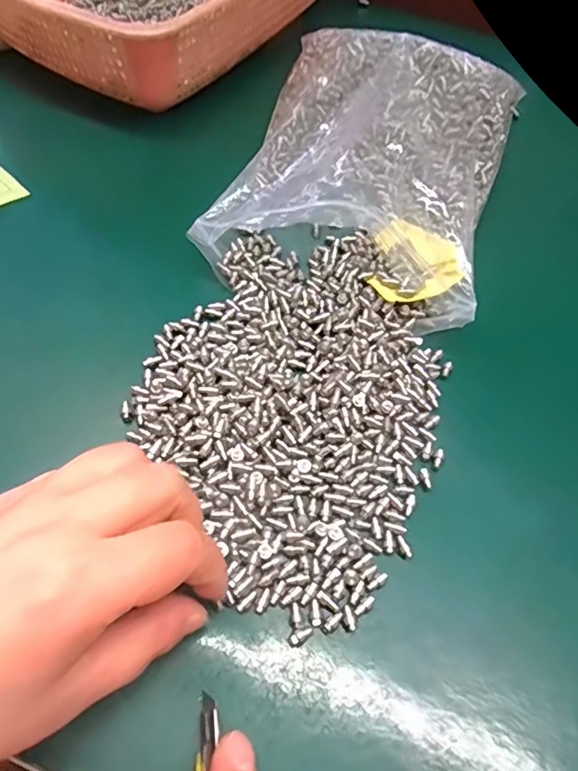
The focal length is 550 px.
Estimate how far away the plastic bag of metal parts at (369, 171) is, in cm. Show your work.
Edge pixels: (189, 229), (475, 317)
True size ≈ 19.2 cm
Size in pixels = sqrt((475 - 189)^2 + (317 - 229)^2) = 299 px
Depth = focal length * true size / size in pixels = 550 * 19.2 / 299 = 35.3 cm
